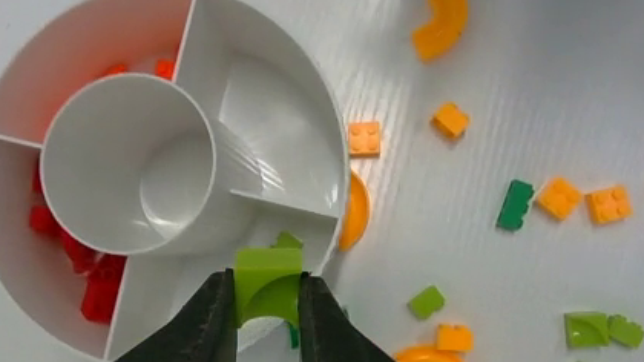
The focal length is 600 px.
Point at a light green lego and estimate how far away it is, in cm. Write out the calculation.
Pixel: (267, 272)
Edge pixels: (269, 249), (269, 315)
Size in the image = 315 - 249 = 66 px
Actual size: about 1.7 cm
Depth = focal length * actual size / size in the image = 600 * 1.7 / 66 = 15.5 cm
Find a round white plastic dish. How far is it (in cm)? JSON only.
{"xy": [178, 172], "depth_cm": 29.7}
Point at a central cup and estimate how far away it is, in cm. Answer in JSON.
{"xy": [141, 172], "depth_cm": 29.7}
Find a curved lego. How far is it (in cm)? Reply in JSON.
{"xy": [434, 39], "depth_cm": 30.5}
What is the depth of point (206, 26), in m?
0.243
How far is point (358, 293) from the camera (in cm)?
30.8
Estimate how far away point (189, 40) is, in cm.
23.1
